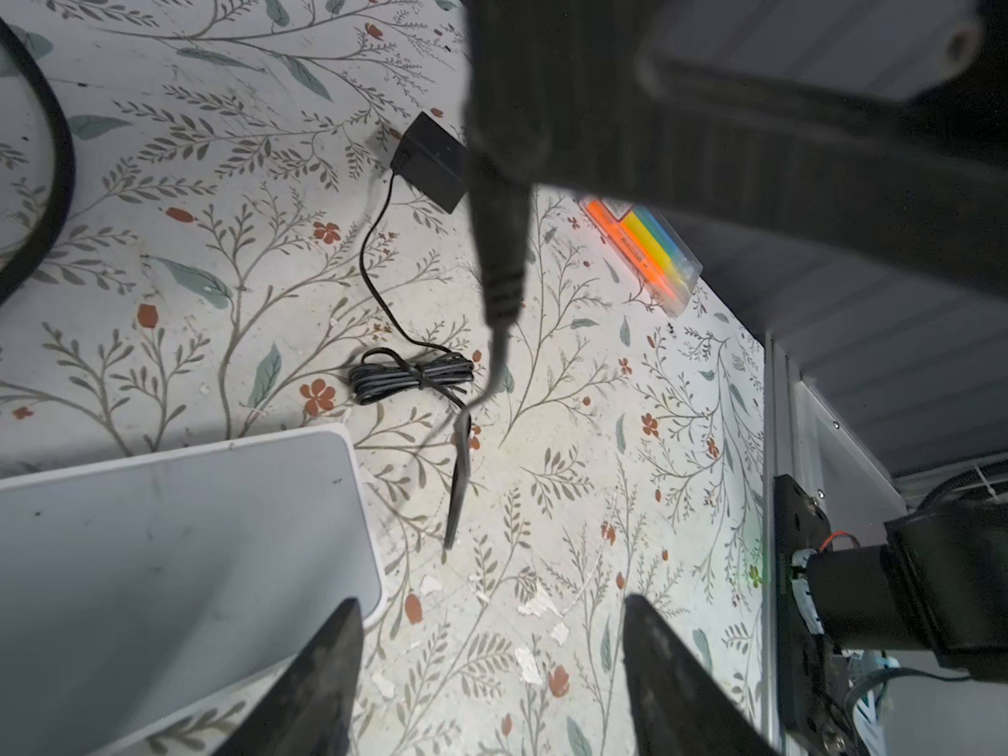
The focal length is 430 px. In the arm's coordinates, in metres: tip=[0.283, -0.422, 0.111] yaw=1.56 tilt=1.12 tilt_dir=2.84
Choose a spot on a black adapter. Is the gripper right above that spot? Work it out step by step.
Black adapter: at (431, 155)
Where the gripper would land: (361, 645)
Error right in the picture: about -0.007 m (measured parallel to the ground, though from here the point appears right of the landing spot)
Error up in the picture: about 0.242 m
Picture right, in the arm's axes = (cos(yaw), sin(yaw)) = (cos(1.56), sin(1.56)) = (0.011, 1.000)
Picture up, in the arm's axes = (-sin(yaw), cos(yaw)) = (-1.000, 0.011)
Move = error right * picture right + error up * picture up = -0.007 * (0.011, 1.000) + 0.242 * (-1.000, 0.011) = (-0.242, -0.004) m
Goal = tip + move = (0.283, -0.422) + (-0.242, -0.004) = (0.041, -0.426) m
Length of the move = sqrt((-0.242)^2 + (-0.004)^2) = 0.242 m
Lined up (within 0.02 m)? 0.242 >= 0.02, so no
